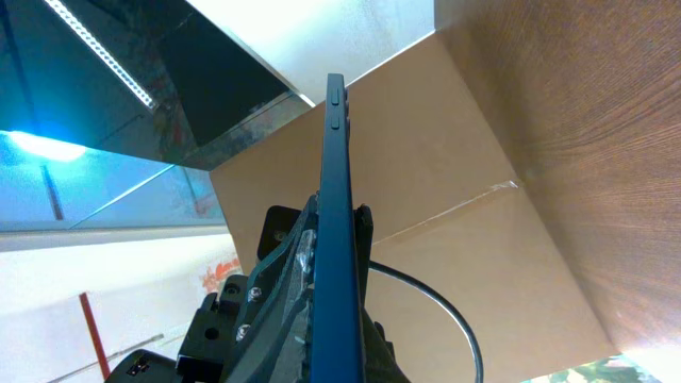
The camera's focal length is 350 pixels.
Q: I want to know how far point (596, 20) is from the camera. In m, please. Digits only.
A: 0.298
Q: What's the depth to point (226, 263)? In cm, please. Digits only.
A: 271.7
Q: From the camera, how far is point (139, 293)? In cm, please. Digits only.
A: 228.5
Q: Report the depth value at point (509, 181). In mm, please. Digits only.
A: 774
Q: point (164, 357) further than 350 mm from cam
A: No
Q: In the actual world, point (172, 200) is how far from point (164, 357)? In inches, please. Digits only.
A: 49.3
